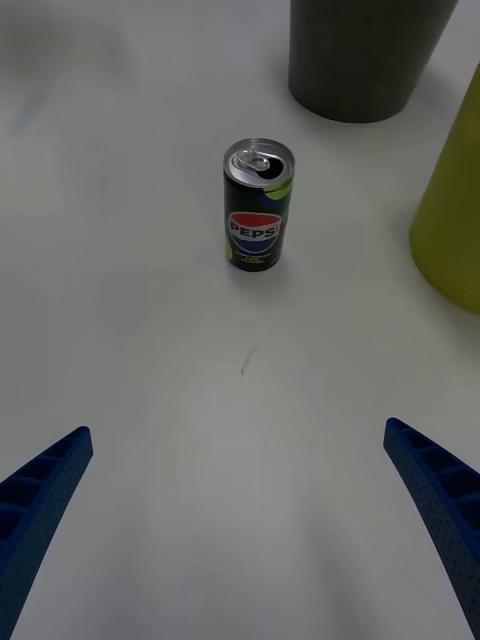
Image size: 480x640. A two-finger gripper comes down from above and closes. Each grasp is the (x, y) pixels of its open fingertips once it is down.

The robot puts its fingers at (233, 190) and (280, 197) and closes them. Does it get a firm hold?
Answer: No

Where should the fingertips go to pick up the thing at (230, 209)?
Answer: [[210, 188], [302, 198]]

